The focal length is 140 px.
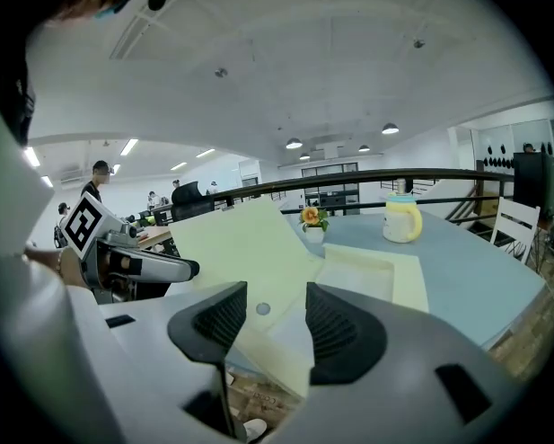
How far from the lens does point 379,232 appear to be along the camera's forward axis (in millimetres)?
486

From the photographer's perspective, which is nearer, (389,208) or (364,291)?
(364,291)

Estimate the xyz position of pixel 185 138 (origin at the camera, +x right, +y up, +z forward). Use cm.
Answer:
(-192.2, 172.2, 222.5)

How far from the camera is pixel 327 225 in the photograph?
1.517ft

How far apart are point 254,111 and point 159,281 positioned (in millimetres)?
4289

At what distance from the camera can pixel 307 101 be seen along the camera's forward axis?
2.999m

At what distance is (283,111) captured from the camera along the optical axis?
10.798 ft

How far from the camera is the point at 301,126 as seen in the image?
13.845 ft

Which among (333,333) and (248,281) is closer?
(333,333)

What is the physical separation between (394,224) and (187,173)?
7894mm

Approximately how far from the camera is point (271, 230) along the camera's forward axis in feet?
1.313

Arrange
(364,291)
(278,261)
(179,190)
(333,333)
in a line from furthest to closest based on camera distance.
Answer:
(179,190)
(278,261)
(364,291)
(333,333)

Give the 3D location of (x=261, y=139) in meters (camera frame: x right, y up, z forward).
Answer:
(-0.550, 2.957, 4.385)

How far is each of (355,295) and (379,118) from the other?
6.165m

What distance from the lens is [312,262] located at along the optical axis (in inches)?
15.02

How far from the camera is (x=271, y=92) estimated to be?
2489mm

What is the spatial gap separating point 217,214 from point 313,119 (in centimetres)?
518.0

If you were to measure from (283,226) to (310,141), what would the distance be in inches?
248.12

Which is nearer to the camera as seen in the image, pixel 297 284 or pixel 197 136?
pixel 297 284

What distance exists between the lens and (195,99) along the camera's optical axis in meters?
1.820

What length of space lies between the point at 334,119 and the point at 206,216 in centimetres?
551.3

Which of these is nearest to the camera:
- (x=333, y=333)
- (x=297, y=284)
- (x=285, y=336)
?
(x=333, y=333)

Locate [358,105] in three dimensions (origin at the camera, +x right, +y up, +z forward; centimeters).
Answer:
(259.3, 363.7, 303.7)
